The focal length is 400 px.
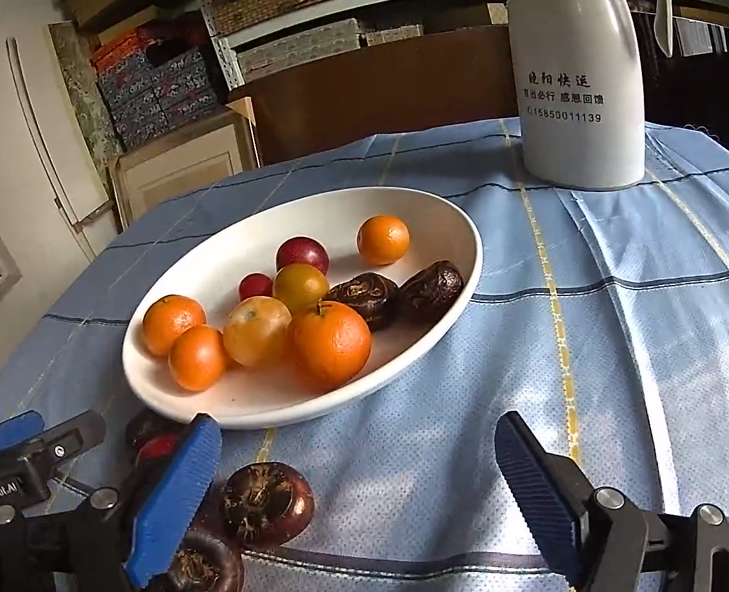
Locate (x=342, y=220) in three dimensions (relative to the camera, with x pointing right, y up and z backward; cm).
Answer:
(-2.0, 6.8, -35.5)

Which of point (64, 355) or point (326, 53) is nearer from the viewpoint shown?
point (64, 355)

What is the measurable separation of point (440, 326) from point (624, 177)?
28.8cm

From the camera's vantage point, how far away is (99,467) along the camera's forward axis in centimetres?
20.5

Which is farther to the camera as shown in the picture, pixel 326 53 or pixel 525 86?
pixel 326 53

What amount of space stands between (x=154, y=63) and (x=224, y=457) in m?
1.565

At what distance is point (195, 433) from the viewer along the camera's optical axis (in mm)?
96

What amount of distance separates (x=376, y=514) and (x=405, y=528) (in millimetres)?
15

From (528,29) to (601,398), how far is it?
1.069ft

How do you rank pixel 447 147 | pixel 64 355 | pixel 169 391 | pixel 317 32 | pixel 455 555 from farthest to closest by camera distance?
1. pixel 317 32
2. pixel 447 147
3. pixel 64 355
4. pixel 169 391
5. pixel 455 555

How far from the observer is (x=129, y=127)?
51.00 inches

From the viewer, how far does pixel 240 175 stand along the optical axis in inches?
25.54

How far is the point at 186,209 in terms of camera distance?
1.907 feet

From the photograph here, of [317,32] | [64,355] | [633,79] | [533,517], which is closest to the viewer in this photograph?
[533,517]

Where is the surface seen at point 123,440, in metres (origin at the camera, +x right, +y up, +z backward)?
(-0.164, -0.097, -0.221)

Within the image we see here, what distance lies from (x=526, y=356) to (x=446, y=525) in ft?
0.329

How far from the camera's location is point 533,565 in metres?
0.116

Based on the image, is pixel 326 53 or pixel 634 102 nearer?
pixel 634 102

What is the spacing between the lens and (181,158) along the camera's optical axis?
120.1 cm

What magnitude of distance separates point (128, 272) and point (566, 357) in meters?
0.489

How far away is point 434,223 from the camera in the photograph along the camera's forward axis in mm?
292

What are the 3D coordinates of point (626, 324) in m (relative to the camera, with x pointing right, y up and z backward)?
(0.153, -0.015, -0.195)

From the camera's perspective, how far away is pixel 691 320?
18.0cm
